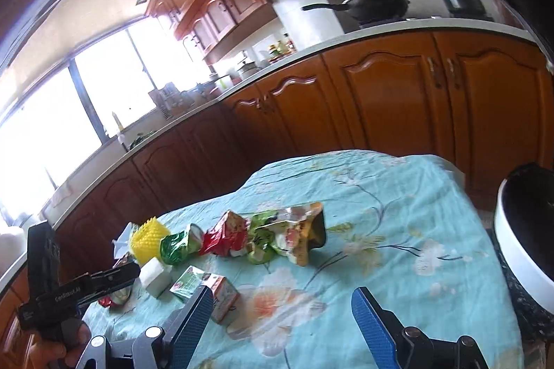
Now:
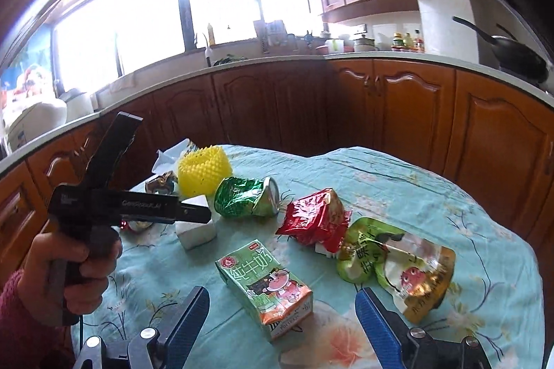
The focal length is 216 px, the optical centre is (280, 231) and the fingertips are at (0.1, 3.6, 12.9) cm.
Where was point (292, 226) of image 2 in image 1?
[208, 246]
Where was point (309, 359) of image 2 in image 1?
[245, 323]
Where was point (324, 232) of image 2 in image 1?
[228, 240]
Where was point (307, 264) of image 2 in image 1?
[231, 267]
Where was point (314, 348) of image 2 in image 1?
[246, 315]
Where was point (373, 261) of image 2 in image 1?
[267, 242]
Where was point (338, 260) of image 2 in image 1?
[247, 254]
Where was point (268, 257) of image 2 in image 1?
[198, 272]
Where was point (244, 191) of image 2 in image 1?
[179, 241]
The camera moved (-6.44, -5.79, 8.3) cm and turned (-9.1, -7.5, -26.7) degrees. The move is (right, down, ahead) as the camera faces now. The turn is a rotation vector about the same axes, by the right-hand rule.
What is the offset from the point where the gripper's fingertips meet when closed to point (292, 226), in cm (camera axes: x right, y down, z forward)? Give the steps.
In image 1: (208, 246)
Lens distortion: too large to triangulate
Depth ≈ 21.8 cm
Right of the camera = (x - centre x) × depth / focal length = (292 - 280) × 21.8 / 216 = 1.2 cm
Down from the camera = (y - centre y) × depth / focal length = (226 - 231) × 21.8 / 216 = -0.5 cm
From the fingertips = (right, down, depth) - fingertips = (1.2, -0.5, 21.8) - (0.1, 3.6, 12.9) = (1.1, -4.1, 8.9) cm
Would closing now pinch that exact spot? no
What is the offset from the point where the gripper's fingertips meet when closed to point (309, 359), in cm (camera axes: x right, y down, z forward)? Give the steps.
In image 1: (245, 323)
Lens distortion: too large to triangulate
Depth ≈ 14.6 cm
Right of the camera ≈ 2.2 cm
Down from the camera ≈ 10.0 cm
From the fingertips = (right, down, depth) - fingertips = (2.2, 10.0, 14.6) - (0.1, 3.6, 12.9) = (2.1, 6.4, 1.7) cm
Would closing now pinch that exact spot? no
